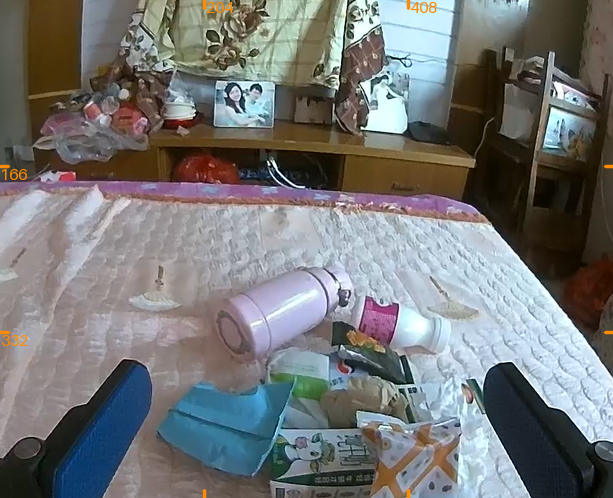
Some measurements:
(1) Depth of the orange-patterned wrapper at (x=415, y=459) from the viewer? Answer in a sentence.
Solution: It's about 8.6 inches away.
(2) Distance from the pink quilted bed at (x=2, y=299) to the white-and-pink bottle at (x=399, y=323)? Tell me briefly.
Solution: About 20.4 inches, straight-line.
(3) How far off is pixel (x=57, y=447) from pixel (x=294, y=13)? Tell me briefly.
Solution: Approximately 65.4 inches.
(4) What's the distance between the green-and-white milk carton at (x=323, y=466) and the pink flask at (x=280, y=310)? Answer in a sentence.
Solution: It's about 6.5 inches.
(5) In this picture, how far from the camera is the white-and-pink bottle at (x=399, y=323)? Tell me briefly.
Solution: Roughly 15.9 inches.
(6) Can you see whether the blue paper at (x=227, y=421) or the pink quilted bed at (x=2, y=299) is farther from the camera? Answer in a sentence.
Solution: The pink quilted bed lies farther out.
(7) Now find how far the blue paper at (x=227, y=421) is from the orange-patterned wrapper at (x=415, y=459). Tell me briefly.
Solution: Looks like 5.5 inches.
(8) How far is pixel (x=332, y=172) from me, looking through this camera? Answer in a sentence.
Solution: That's 63.0 inches.
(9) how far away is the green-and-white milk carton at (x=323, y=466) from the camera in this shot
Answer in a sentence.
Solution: I'd say 9.9 inches.
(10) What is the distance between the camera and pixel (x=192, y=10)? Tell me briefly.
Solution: Maybe 54.1 inches.
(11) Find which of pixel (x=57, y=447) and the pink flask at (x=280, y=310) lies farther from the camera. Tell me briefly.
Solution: Looks like the pink flask at (x=280, y=310).
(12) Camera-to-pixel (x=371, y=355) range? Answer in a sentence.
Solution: It's about 14.3 inches away.
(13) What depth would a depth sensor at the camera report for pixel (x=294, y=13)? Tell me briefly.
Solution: Estimated at 55.1 inches.
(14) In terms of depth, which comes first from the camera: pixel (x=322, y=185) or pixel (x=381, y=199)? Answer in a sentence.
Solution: Pixel (x=381, y=199) sits closer.
